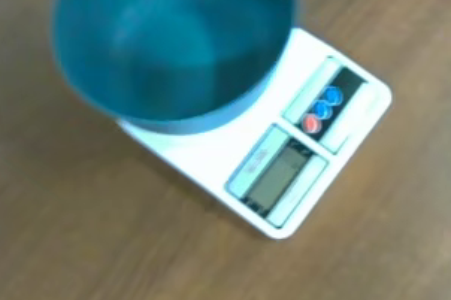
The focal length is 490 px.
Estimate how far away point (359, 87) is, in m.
0.389
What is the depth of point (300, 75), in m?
0.392
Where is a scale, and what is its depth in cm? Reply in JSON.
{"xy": [268, 160], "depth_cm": 37.8}
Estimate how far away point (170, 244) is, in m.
0.390
